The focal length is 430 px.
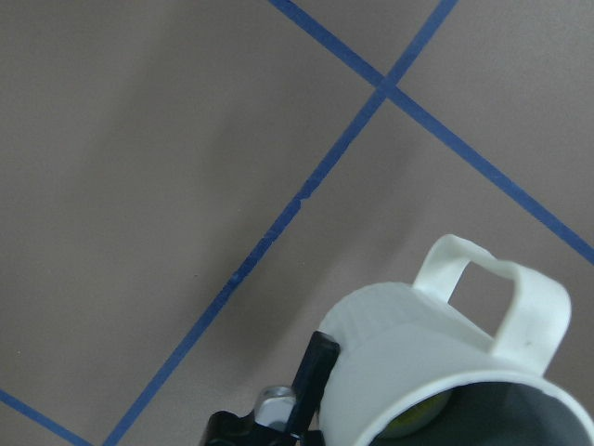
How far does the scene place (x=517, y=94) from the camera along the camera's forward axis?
0.31 m

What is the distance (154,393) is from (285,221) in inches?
7.32

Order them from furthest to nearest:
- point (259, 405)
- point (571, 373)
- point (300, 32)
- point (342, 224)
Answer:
point (571, 373)
point (342, 224)
point (300, 32)
point (259, 405)

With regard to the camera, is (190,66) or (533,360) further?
(190,66)

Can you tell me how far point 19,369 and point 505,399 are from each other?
0.37 m

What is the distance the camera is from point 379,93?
0.31 meters

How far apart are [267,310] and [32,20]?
272 millimetres

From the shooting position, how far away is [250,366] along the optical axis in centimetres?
36.1

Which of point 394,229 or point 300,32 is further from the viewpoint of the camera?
point 394,229

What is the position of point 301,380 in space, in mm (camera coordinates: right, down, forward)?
(2, 64, 178)

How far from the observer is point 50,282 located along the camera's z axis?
1.128ft

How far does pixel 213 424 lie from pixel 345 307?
76 mm

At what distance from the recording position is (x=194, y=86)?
311 mm

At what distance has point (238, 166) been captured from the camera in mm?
324

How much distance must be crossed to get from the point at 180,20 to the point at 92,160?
0.394ft

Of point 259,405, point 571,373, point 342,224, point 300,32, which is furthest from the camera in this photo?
point 571,373

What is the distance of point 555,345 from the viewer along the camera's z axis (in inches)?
6.08

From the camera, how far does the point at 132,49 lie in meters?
0.30

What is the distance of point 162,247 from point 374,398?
23.9 centimetres

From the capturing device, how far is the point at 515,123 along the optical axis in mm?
317

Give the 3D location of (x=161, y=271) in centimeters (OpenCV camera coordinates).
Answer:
(-10.8, 3.7, 34.2)

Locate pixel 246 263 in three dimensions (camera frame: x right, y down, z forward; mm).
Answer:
(-40, 30, 341)
